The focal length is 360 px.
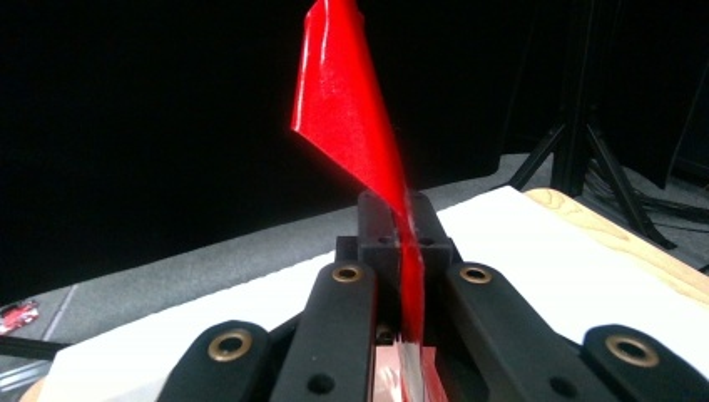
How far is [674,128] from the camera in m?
1.05

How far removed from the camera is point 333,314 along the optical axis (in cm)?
6.1

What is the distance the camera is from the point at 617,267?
309mm

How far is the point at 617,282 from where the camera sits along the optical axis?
0.30 meters

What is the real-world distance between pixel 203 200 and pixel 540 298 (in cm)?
105.7

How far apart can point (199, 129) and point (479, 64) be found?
0.86 m

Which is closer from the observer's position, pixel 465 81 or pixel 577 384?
pixel 577 384

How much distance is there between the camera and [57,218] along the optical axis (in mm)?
1044

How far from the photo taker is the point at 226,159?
1.09m

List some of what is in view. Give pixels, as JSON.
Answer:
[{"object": "red bag", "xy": [351, 118]}]

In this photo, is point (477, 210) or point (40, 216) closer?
point (477, 210)

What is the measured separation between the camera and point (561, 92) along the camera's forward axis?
3.895ft

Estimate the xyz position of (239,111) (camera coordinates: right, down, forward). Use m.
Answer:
(-0.319, -0.250, 1.020)

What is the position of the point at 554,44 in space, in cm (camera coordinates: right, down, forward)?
(65.0, -50.5, 116.8)

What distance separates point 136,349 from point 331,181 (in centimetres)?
91.7

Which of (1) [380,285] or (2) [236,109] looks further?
(2) [236,109]

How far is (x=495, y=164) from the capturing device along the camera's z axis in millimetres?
1375

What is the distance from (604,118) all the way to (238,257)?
1413mm
